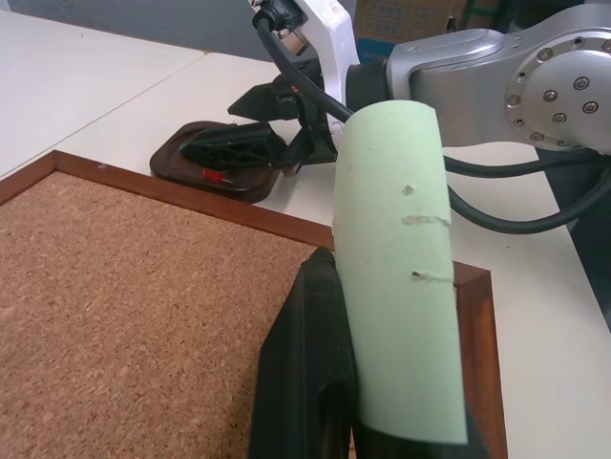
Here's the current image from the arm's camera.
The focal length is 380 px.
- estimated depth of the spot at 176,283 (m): 0.181
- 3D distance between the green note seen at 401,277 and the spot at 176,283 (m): 0.145
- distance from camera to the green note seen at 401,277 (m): 0.060
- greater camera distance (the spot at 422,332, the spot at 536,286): spot at 536,286
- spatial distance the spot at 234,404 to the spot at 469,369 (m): 0.099
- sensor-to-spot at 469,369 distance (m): 0.160
